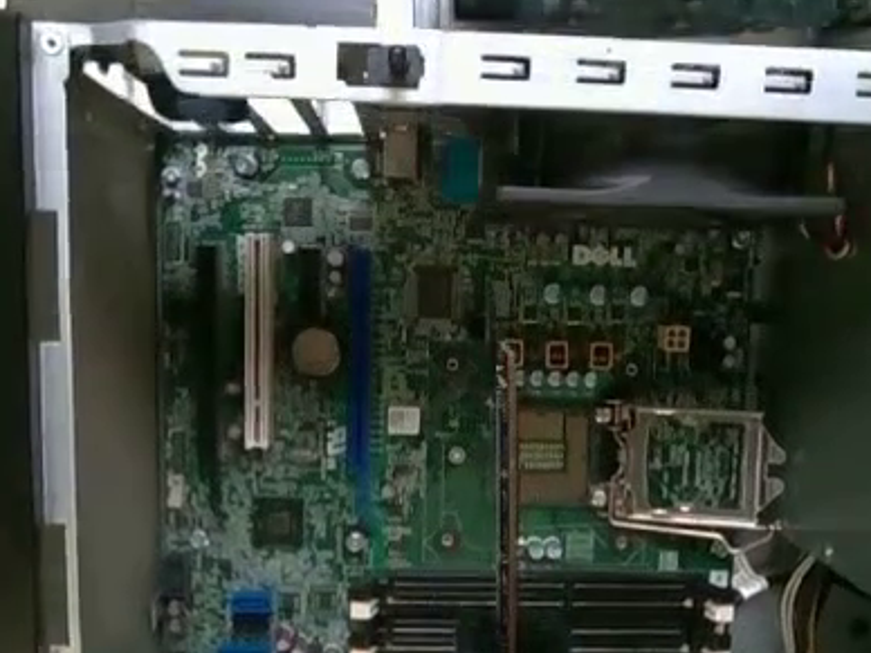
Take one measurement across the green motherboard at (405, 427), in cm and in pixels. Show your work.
Real span ~ 24.3 cm
Opposite edges: (162, 427), (746, 427)
Apparent span = 746 - 162 = 584 px
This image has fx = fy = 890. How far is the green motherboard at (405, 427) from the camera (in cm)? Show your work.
Distance = focal length * real span / apparent span = 890 * 24.3 / 584 = 37.0 cm
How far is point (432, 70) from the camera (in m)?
0.203
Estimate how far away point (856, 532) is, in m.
0.298
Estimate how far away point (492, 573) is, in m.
0.380
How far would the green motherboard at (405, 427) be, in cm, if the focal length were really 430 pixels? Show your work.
Distance = focal length * real span / apparent span = 430 * 24.3 / 584 = 17.9 cm
